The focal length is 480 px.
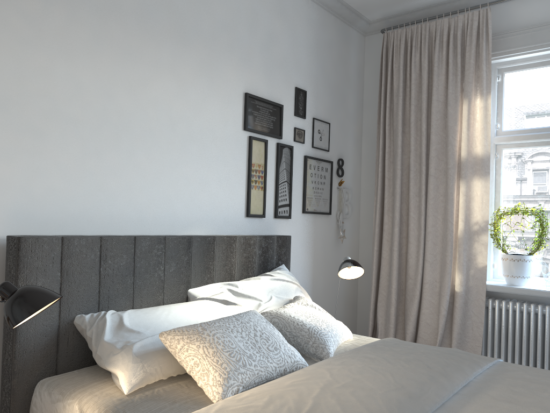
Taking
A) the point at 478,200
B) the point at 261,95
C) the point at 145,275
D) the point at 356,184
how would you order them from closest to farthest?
the point at 145,275, the point at 261,95, the point at 478,200, the point at 356,184

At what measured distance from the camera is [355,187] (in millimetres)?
4011

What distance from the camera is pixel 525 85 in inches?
134

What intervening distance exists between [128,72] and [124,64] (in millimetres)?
39

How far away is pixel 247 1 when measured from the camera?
9.62 ft

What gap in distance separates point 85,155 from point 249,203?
1.09 meters

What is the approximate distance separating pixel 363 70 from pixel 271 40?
1.25 metres

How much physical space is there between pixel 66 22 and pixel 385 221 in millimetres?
2516

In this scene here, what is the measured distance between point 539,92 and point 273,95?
6.20 feet

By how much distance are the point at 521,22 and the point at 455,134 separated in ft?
2.97

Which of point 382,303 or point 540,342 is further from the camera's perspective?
point 382,303

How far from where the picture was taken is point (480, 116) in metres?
3.26

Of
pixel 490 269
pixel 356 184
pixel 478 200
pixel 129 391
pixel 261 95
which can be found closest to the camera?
pixel 129 391

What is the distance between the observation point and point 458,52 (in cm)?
335

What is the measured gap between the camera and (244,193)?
2.94 m

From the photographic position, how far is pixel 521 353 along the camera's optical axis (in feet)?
10.6

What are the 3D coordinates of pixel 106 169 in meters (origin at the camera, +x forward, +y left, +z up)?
(2.20, 0.78, 0.21)

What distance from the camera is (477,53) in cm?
332

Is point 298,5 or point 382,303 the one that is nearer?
point 298,5

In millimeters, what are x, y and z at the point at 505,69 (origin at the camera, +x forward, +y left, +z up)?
(3477, -1684, 1066)

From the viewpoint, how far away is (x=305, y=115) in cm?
341

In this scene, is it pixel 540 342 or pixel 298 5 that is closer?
pixel 540 342

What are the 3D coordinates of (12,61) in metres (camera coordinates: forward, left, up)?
(1.88, 1.03, 0.61)
